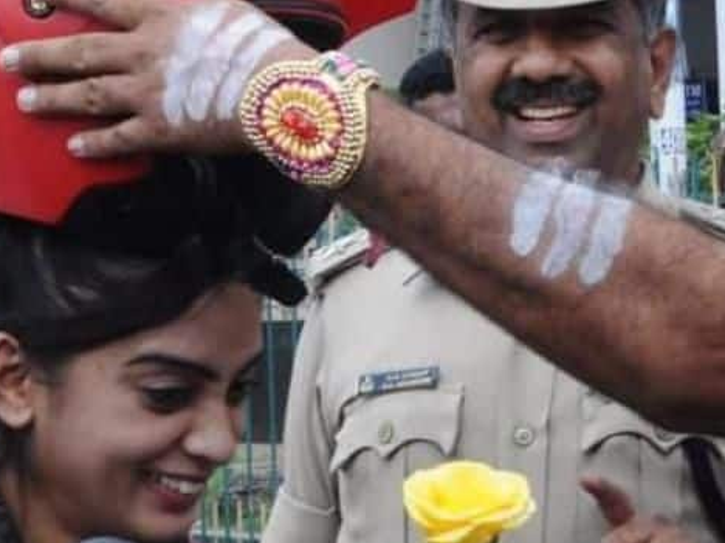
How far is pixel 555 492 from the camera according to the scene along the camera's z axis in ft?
9.56

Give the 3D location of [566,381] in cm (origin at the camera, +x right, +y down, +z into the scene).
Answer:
(30, 16, 296)

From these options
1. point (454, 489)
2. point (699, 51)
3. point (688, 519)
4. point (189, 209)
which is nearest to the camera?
point (454, 489)

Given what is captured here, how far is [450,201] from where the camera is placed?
182 centimetres

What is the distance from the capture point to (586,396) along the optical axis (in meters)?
2.95

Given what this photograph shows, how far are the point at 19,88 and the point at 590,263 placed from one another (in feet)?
1.71

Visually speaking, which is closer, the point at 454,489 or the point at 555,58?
the point at 454,489

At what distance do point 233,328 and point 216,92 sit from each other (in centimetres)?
39

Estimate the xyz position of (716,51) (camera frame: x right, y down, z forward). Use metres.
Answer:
(3.95, -2.46, 22.17)

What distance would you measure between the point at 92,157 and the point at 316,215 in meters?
0.35

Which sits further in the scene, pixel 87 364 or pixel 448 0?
pixel 448 0

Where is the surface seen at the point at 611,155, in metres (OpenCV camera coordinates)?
(0.38, -0.18, 3.02)

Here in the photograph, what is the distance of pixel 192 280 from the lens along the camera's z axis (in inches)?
78.8

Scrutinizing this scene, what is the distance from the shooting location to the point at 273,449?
6.90 m

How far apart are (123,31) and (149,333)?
39 cm

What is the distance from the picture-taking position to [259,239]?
205cm

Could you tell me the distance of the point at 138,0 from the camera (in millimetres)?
1719

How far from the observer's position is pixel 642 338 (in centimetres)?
179

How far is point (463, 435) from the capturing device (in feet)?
9.79

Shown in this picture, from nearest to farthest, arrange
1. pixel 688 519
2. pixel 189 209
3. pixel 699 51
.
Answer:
1. pixel 189 209
2. pixel 688 519
3. pixel 699 51

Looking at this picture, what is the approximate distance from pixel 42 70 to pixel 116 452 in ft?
1.53

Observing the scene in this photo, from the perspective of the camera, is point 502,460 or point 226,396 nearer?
point 226,396

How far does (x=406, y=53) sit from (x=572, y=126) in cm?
34
